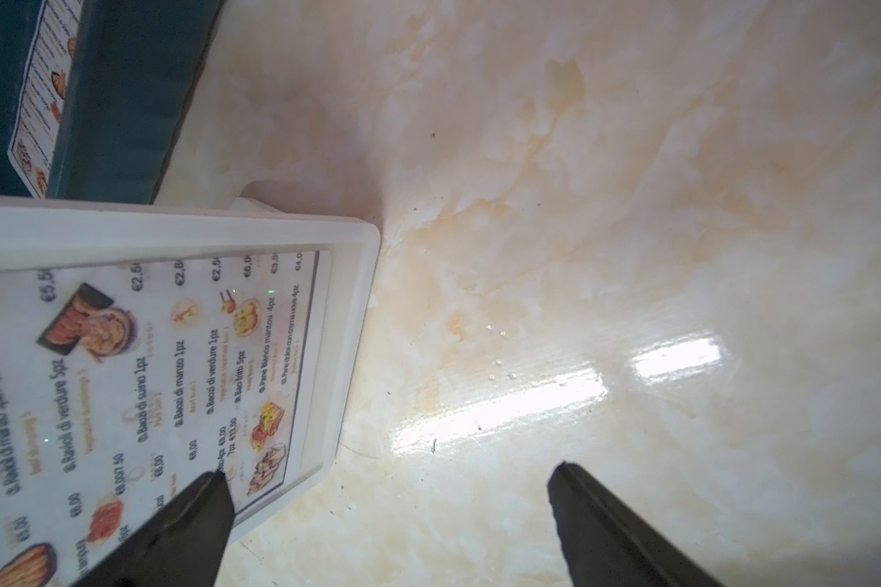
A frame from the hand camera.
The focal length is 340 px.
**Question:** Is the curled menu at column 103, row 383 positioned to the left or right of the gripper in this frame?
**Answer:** left

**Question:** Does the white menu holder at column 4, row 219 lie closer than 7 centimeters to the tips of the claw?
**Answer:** No

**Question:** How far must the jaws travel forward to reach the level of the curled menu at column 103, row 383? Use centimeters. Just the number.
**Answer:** 2.5

